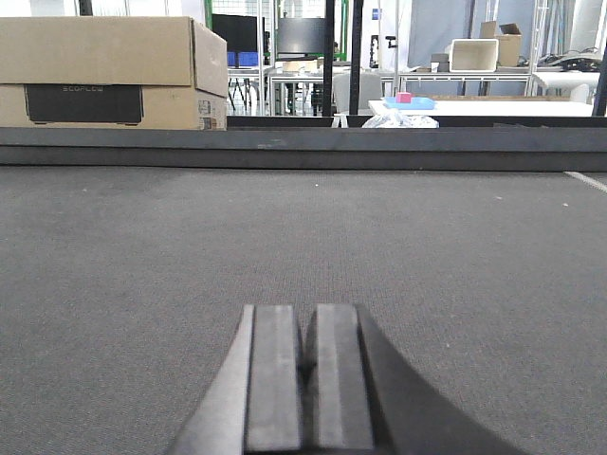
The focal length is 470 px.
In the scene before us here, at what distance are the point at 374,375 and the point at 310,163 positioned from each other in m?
0.855

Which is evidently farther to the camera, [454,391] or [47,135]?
[47,135]

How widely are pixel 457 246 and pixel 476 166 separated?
38.8 cm

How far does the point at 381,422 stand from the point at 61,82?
1.034 m

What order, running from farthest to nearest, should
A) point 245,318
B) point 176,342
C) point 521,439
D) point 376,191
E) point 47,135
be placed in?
point 47,135
point 376,191
point 176,342
point 521,439
point 245,318

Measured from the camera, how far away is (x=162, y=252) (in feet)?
1.869

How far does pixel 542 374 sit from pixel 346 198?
0.441 m

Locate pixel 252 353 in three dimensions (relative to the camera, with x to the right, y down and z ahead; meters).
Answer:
(-0.010, 0.029, 0.098)

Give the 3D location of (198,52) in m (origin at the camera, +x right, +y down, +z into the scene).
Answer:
(-0.206, -0.318, 0.938)

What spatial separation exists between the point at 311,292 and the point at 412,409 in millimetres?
402

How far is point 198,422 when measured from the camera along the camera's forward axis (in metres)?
0.080

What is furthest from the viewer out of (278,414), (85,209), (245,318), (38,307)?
(85,209)

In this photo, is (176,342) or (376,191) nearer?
(176,342)

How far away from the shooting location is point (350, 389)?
0.088 meters

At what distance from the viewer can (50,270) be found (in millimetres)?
527

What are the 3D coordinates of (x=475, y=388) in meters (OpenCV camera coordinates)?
(0.126, 0.128, 0.345)

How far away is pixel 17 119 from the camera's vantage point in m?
0.967

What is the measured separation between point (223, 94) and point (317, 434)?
1102 mm

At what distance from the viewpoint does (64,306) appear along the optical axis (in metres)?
0.454

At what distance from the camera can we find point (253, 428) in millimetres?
79

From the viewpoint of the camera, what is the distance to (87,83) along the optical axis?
93.6 centimetres

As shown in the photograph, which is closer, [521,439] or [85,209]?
[521,439]

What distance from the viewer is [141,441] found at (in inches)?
11.87
